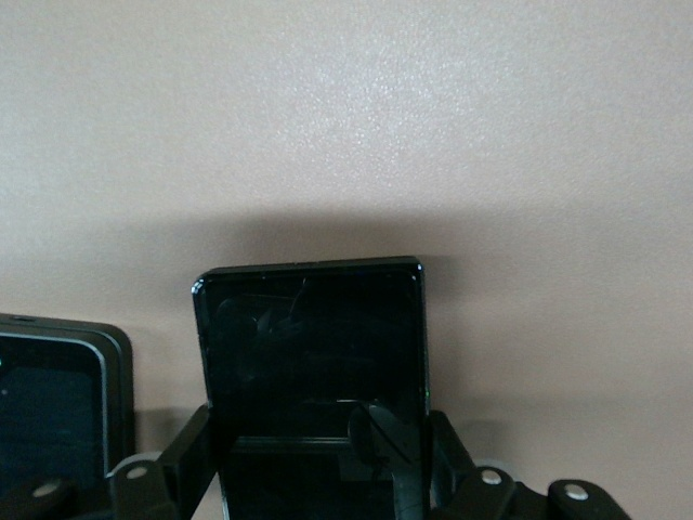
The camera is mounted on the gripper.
* **the black phone at x=310, y=348 depth estimate (cm):** 12.9
* **the spot at x=520, y=46 depth estimate (cm):** 12.1
* **the spot at x=466, y=88 depth estimate (cm):** 12.4
* **the spot at x=49, y=374 depth estimate (cm):** 13.4
* **the spot at x=332, y=131 depth estimate (cm):** 12.8
* **the spot at x=491, y=307 depth estimate (cm):** 13.7
* **lens-to-spot at x=188, y=159 distance (cm):** 13.2
* **the black phone at x=310, y=348–the spot at x=188, y=159 distance (cm):** 7.0
